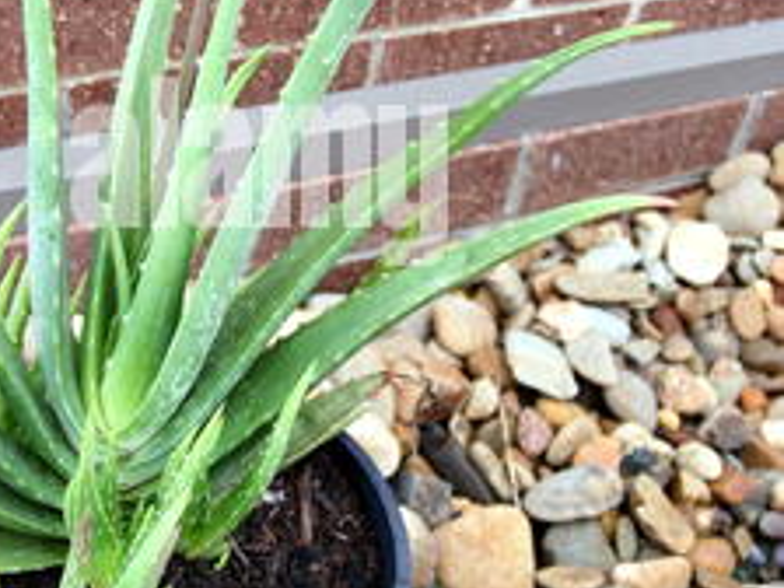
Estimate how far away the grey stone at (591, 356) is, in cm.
138.0
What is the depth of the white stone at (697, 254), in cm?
151.6
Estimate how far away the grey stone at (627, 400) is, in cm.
135.9
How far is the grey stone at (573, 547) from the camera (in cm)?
123.6
